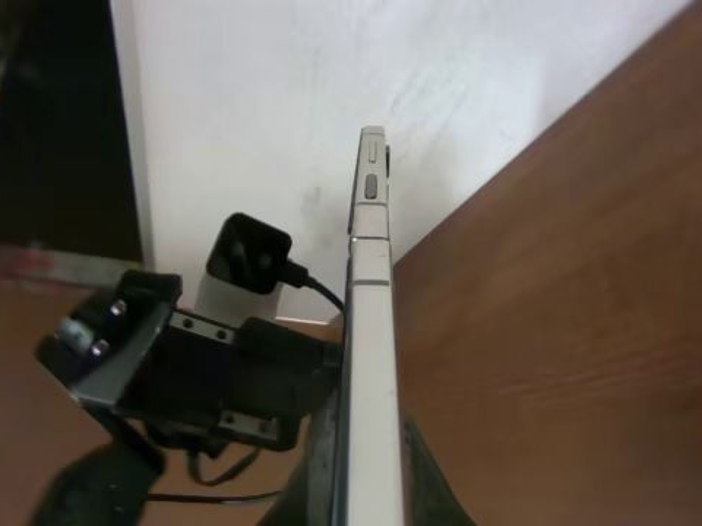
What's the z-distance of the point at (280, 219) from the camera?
Roughly 63.4 cm.
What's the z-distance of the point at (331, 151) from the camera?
Roughly 49.7 cm.
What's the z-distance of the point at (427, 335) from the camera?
Roughly 58.4 cm.
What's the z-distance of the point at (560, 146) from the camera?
Roughly 41.8 cm.
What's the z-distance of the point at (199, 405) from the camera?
Roughly 25.9 cm.
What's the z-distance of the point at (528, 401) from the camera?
Roughly 39.3 cm.
